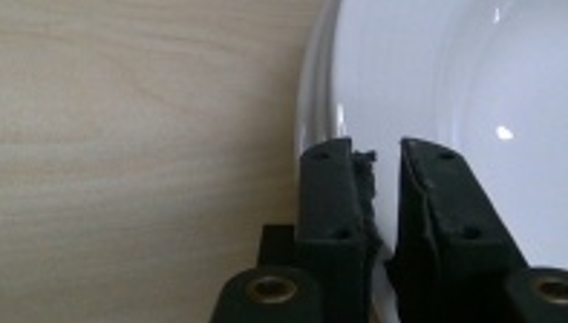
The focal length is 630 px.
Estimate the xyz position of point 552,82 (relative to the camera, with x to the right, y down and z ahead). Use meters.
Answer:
(0.086, -0.025, 0.194)

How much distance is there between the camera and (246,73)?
0.586 feet

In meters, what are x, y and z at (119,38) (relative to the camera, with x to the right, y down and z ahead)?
(-0.043, -0.032, 0.168)

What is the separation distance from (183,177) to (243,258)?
0.082 feet

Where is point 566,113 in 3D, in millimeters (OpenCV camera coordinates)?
(90, -15, 193)

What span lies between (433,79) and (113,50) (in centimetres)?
8.3

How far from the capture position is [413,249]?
88mm

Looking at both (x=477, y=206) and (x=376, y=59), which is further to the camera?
(x=376, y=59)

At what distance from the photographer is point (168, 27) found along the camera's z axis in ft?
0.575

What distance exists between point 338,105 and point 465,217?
47 mm

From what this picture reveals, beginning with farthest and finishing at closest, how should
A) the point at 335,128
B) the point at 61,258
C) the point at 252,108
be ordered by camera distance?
the point at 252,108
the point at 61,258
the point at 335,128

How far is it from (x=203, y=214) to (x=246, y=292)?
0.278 feet

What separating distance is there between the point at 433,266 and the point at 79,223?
0.092 metres

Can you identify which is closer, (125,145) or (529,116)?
(125,145)

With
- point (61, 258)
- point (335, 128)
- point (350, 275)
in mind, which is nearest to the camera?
point (350, 275)

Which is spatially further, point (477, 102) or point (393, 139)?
point (477, 102)

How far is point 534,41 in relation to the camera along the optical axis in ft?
0.630

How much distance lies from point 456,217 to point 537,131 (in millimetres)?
121

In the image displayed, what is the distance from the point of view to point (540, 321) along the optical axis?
6.4 centimetres

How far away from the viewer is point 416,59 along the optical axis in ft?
0.488

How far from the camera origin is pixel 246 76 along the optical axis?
0.178m

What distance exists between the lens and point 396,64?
0.141 meters

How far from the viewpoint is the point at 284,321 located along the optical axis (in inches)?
2.67
